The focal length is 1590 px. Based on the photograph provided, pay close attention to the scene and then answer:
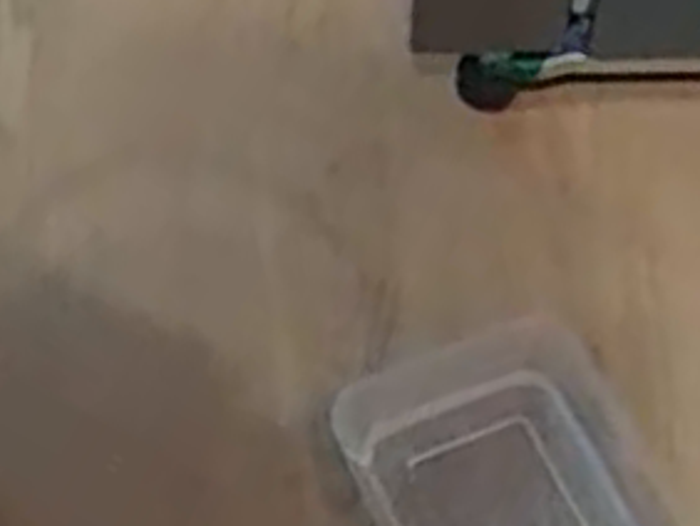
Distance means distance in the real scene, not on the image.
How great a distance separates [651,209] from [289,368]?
18.6 cm

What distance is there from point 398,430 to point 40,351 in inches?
6.12

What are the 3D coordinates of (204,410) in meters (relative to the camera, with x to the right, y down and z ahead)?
(-0.061, 0.062, 0.674)

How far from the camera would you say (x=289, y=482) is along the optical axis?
66.1cm

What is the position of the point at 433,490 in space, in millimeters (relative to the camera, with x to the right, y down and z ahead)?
(35, 95, 661)

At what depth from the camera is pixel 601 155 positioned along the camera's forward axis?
2.462 ft

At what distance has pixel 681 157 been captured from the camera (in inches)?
29.54

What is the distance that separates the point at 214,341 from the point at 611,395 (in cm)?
17.1

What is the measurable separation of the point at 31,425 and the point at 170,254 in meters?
0.10

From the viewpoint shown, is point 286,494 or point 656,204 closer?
point 286,494

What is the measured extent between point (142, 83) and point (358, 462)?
0.24m

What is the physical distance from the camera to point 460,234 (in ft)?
2.39

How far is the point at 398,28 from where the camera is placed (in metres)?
0.78

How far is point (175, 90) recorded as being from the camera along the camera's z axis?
76.4 cm

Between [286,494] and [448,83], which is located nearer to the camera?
[286,494]

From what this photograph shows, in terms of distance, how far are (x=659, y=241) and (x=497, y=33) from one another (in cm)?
12.2

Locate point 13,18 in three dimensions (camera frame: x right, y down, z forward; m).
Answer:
(-0.161, -0.117, 0.776)

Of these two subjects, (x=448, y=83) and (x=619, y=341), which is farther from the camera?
(x=448, y=83)

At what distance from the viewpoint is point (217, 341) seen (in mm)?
687

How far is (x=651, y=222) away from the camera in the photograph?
2.384 ft

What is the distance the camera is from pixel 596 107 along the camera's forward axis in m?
0.77
